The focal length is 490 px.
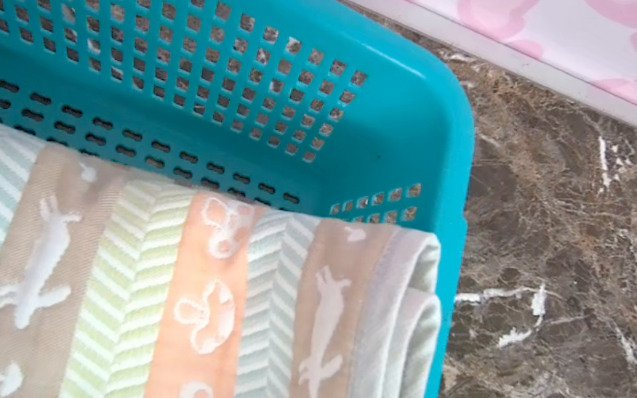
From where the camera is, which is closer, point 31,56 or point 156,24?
point 156,24

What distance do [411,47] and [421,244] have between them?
87 millimetres

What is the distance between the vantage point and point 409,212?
218mm

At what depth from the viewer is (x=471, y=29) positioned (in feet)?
1.233

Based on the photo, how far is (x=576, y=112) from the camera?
0.374 metres

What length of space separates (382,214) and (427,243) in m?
0.060

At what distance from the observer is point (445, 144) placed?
8.39 inches

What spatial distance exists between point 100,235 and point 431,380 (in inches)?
5.47

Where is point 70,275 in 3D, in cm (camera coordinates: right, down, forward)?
(-9.3, 2.7, 19.4)

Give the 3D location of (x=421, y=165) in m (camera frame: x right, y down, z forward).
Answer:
(0.048, -0.014, 0.223)

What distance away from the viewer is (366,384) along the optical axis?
159mm

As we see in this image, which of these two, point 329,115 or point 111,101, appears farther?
point 111,101

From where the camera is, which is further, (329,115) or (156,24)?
(329,115)

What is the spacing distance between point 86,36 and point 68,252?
10.2cm

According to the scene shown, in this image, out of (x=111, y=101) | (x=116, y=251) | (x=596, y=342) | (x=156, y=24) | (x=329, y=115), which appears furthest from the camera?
(x=596, y=342)

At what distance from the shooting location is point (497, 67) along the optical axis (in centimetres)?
36.1

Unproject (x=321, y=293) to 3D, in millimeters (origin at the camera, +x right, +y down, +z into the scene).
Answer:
(2, 33, 184)

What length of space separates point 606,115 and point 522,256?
0.151 m

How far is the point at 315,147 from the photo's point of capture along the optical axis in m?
0.272

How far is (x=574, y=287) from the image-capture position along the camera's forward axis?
1.115 ft

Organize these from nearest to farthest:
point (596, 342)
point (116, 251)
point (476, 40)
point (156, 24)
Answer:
1. point (116, 251)
2. point (156, 24)
3. point (596, 342)
4. point (476, 40)

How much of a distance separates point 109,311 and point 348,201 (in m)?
0.127

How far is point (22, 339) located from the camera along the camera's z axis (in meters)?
0.190
